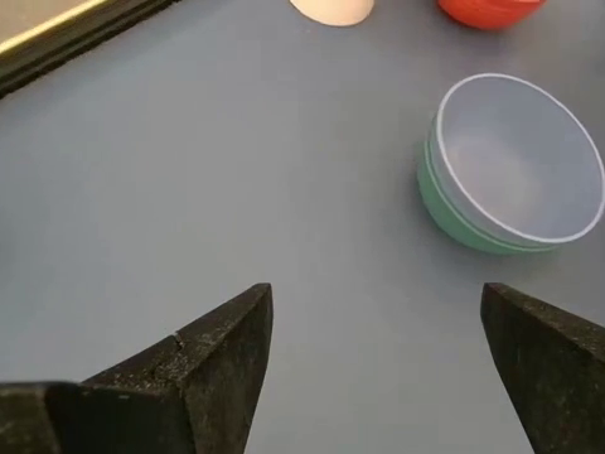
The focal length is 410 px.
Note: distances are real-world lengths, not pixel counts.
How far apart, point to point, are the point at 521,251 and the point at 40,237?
36.3 centimeters.
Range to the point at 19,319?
29.9 centimeters.
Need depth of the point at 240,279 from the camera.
32.9 centimeters.
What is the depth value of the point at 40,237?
32.0 centimeters.
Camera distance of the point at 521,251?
30.1 centimeters.
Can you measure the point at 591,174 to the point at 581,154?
2.1 centimeters.
